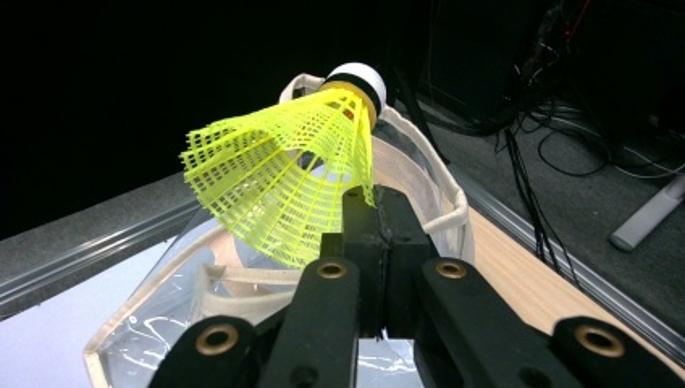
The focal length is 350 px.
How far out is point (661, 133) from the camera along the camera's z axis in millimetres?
1492

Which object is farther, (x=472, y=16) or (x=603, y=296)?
(x=472, y=16)

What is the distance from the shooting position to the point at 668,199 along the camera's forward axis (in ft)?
4.076

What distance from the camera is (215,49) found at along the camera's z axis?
38.72 inches

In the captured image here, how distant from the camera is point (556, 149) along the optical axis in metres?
1.472

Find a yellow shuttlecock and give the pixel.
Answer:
(283, 173)

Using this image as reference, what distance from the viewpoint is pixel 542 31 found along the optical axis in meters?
1.417

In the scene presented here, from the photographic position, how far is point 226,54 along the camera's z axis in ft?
3.310

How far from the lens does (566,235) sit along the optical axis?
3.888 ft

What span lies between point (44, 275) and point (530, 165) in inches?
70.22

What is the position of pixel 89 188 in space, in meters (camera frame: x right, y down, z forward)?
(-0.747, -0.015, 1.032)

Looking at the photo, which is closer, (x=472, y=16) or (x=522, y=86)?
(x=472, y=16)

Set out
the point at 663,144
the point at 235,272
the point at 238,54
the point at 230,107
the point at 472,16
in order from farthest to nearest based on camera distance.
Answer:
the point at 663,144 > the point at 472,16 > the point at 230,107 > the point at 238,54 > the point at 235,272

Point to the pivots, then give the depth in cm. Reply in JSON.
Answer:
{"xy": [331, 270], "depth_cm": 7.4}

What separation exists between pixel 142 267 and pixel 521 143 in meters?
1.533

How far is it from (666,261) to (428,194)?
1345mm

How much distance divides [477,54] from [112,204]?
145.7 cm

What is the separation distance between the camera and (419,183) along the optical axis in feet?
0.801

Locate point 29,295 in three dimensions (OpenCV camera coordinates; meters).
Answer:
(-0.962, 0.313, 1.075)
